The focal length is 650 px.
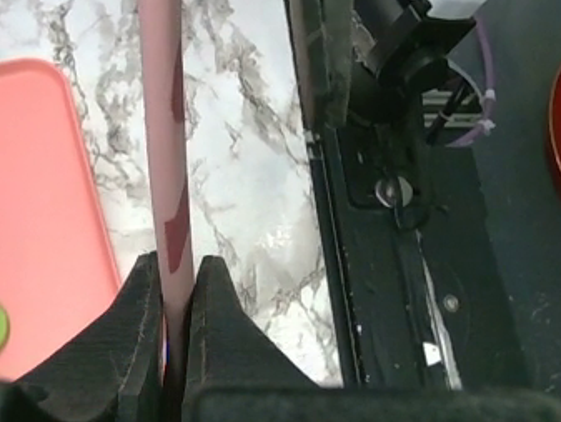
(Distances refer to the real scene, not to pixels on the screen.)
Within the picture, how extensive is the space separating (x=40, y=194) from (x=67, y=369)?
0.429 metres

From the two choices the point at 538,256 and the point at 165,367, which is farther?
the point at 538,256

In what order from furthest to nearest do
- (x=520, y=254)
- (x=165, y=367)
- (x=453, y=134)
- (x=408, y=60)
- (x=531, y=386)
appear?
(x=453, y=134) > (x=520, y=254) > (x=531, y=386) > (x=408, y=60) > (x=165, y=367)

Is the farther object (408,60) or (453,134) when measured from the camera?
(453,134)

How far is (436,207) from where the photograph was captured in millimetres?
544

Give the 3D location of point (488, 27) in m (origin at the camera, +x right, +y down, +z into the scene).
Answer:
(0.199, -0.177, 0.644)

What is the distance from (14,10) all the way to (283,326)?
1.183ft

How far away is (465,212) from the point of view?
547 millimetres

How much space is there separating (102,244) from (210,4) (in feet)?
0.845

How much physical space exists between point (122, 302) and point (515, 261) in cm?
47.5

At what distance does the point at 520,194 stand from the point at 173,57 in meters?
0.520

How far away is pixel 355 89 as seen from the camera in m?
0.510

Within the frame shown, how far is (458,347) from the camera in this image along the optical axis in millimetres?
496

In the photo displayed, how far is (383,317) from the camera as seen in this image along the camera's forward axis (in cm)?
49.6

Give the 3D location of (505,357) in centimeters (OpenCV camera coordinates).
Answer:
(16.3, 10.7, 50.0)

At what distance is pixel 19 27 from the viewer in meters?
0.546

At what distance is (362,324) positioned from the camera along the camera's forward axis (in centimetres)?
49.0

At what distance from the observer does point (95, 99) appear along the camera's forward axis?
53.0 cm

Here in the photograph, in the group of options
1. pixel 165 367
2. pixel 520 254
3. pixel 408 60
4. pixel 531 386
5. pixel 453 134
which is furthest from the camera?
pixel 453 134

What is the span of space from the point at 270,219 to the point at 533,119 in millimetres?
264

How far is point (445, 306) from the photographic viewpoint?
0.508m

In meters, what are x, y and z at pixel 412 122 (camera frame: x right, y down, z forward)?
(0.109, -0.075, 0.560)

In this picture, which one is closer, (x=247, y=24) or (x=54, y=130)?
(x=54, y=130)
